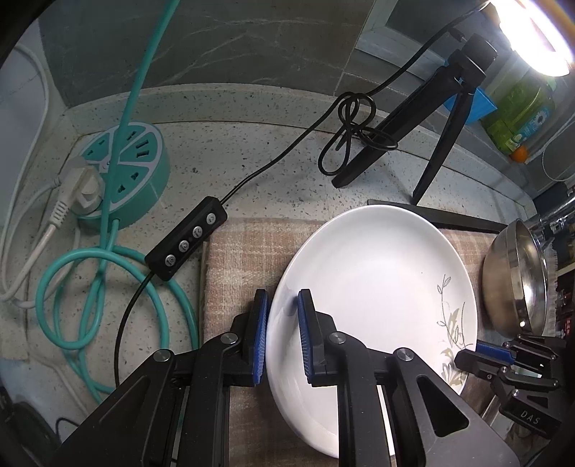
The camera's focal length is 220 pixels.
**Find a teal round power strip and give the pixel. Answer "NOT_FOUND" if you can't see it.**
(126, 169)

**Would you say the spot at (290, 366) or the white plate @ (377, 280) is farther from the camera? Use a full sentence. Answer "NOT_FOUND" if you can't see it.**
Seen from the camera, of the spot at (290, 366) and the white plate @ (377, 280) the further one is the white plate @ (377, 280).

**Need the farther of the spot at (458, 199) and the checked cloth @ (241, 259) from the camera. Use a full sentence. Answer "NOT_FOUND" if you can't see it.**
Between the spot at (458, 199) and the checked cloth @ (241, 259), the object deeper in the scene is the spot at (458, 199).

